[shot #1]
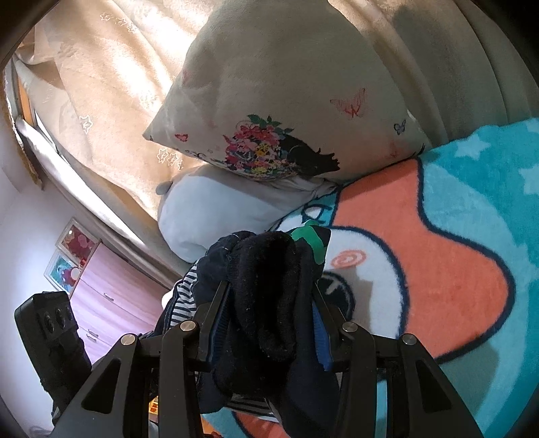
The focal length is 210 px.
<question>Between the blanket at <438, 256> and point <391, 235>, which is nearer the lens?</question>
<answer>the blanket at <438, 256></answer>
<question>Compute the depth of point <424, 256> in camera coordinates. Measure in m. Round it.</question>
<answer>0.15 metres</answer>
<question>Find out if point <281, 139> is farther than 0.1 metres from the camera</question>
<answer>yes</answer>
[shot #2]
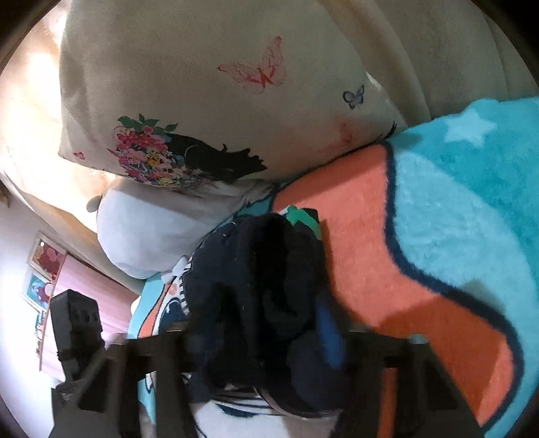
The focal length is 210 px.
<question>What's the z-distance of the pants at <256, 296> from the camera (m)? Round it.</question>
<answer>0.09 metres</answer>
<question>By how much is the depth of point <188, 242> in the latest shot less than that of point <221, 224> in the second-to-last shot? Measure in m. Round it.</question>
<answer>0.08 metres</answer>
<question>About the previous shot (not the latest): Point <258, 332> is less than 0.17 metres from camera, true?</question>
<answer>yes</answer>
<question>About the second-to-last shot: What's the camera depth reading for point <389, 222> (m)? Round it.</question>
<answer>0.20 metres</answer>
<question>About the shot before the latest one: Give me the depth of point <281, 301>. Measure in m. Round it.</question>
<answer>0.11 metres</answer>
